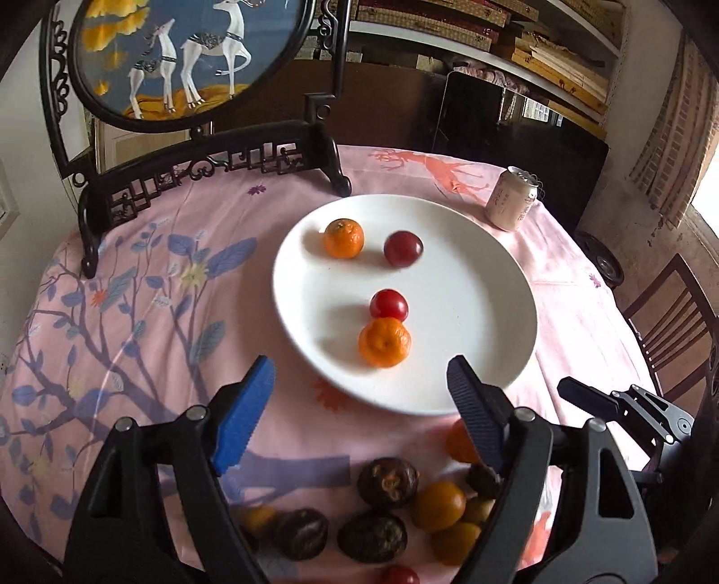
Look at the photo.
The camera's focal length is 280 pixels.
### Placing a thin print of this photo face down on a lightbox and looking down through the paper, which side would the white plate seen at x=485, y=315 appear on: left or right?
Left.

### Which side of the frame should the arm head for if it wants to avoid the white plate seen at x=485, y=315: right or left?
Left.

